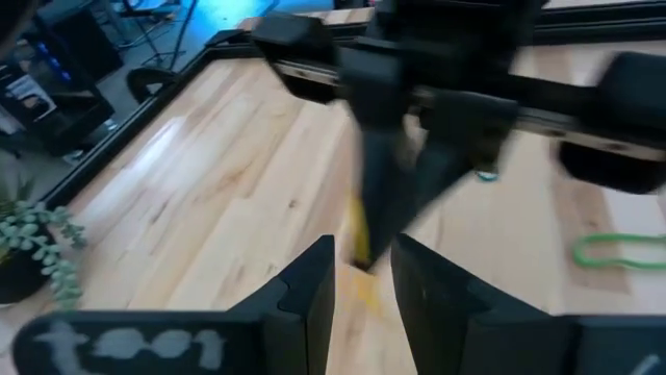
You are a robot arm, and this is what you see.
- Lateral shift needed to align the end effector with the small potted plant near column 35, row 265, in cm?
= left by 29.3
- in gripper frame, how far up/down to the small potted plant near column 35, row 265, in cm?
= down by 11.8
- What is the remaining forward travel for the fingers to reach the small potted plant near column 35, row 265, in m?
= 0.174
